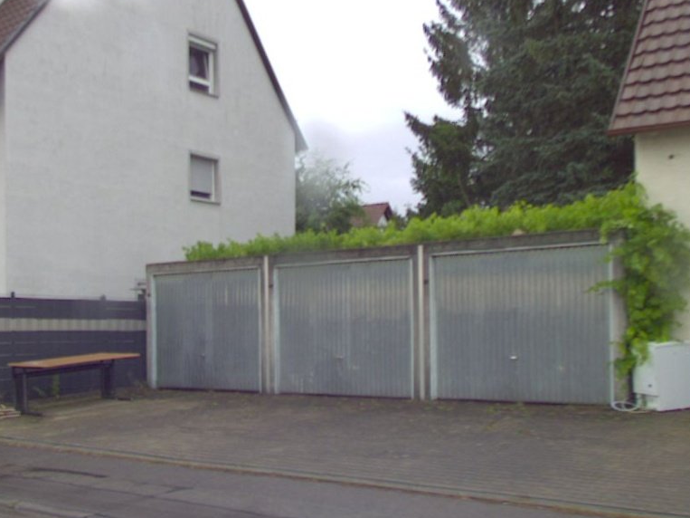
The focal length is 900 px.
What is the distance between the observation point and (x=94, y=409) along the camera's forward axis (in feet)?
46.4

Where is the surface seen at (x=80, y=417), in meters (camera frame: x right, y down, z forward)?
(-4.07, 2.36, 13.43)

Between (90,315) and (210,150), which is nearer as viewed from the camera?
(90,315)

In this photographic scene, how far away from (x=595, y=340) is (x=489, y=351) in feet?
5.01

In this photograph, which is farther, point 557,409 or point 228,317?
point 228,317

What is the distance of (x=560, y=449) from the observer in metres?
9.54

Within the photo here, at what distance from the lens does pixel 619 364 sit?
40.4ft

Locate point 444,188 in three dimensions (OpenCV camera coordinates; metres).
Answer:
(3.66, -2.55, 35.18)

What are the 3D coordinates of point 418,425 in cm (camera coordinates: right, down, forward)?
(92, 209, 1175)

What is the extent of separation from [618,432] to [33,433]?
7433 millimetres

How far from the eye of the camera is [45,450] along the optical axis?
10669 millimetres

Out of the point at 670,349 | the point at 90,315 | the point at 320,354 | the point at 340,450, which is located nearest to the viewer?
the point at 340,450

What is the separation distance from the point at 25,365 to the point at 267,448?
5732mm

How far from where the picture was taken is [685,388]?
1204 cm

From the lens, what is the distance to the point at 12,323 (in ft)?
48.0

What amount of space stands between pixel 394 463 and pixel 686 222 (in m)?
5.59

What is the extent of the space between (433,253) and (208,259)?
5.47m

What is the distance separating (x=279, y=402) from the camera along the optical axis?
14559 mm

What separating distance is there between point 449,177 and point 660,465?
26712 millimetres

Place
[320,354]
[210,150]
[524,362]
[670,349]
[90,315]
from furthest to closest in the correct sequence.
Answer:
[210,150], [90,315], [320,354], [524,362], [670,349]

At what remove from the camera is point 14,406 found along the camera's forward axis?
13.9 m

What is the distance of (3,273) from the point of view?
17009 millimetres

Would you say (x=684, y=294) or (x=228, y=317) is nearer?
(x=684, y=294)
